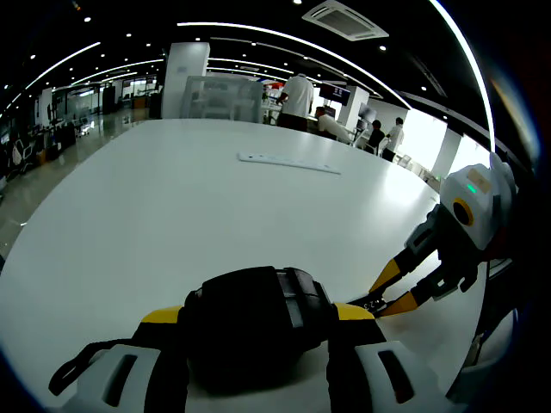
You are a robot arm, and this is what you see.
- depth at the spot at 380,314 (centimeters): 15
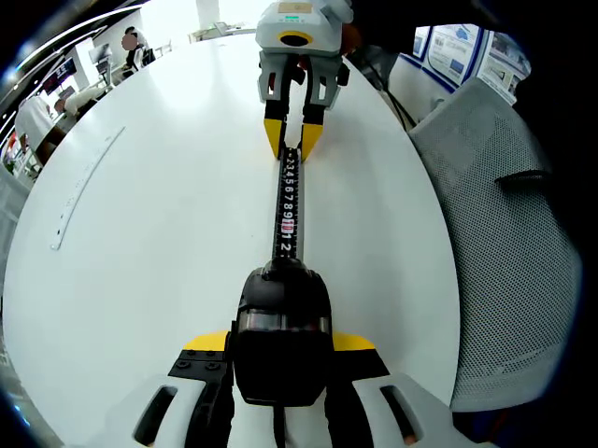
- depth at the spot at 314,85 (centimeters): 16
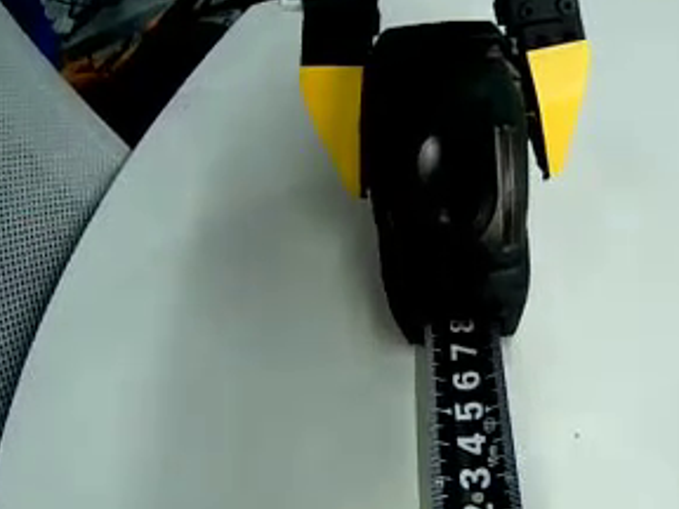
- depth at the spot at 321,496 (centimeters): 14
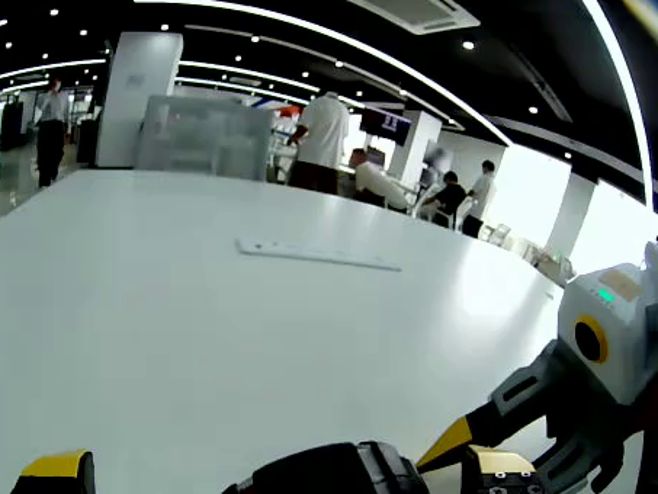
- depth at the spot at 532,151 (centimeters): 496
